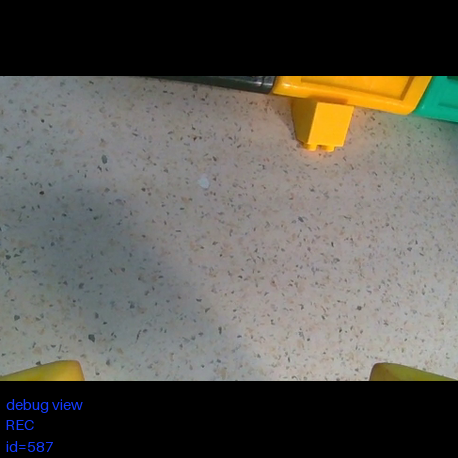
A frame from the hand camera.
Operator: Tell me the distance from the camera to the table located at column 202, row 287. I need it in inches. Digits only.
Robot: 8.8
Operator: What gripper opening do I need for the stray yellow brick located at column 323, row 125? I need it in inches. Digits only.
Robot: 1.6
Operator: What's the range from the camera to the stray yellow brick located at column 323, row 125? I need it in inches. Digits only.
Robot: 10.2
